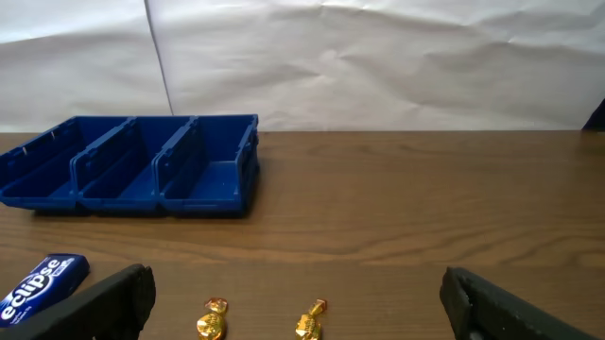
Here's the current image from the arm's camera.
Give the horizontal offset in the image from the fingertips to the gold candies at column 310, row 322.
right: 0.6 cm
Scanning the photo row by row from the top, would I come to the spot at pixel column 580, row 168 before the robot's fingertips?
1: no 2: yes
2
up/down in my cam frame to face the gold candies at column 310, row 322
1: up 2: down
2
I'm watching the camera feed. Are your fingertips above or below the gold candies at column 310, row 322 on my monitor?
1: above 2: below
1
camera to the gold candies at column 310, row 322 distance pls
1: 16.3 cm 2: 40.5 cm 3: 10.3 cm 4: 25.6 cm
4
